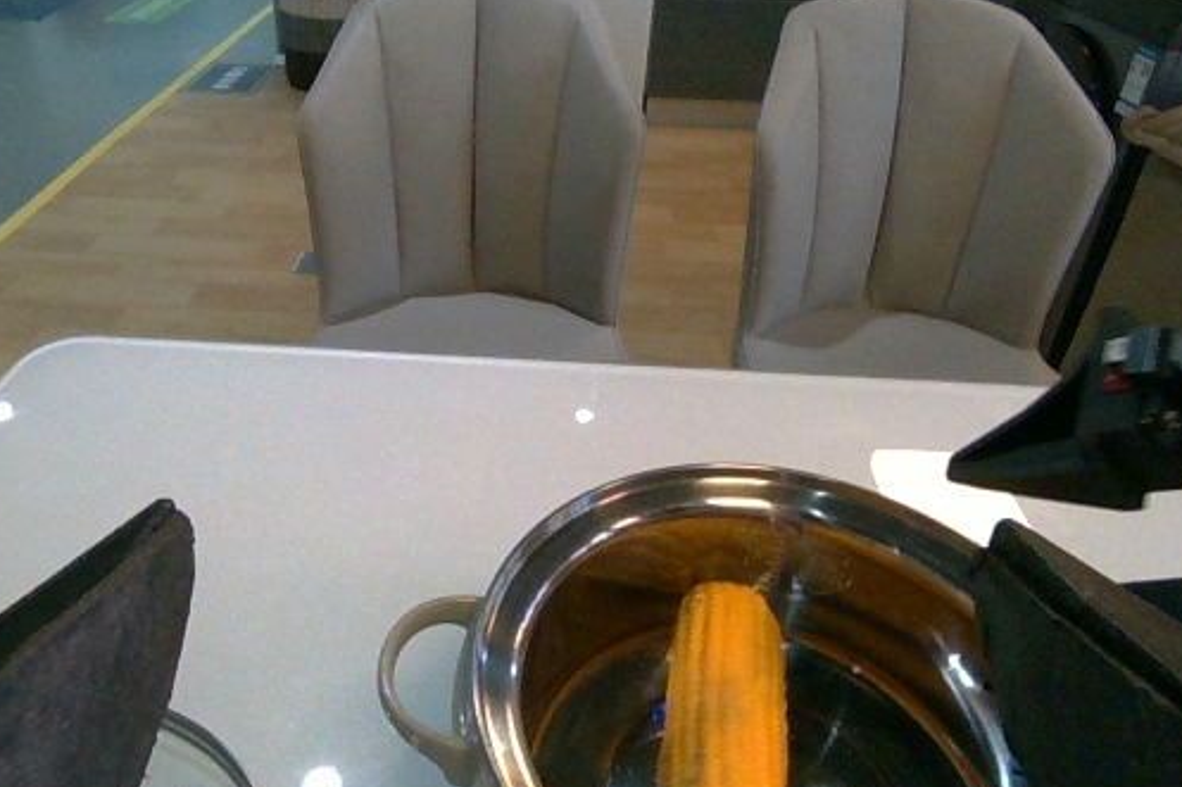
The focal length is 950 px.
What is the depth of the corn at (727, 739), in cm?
33.7
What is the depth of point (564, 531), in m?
0.415
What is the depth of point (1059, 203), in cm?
131.2
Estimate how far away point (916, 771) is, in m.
0.403
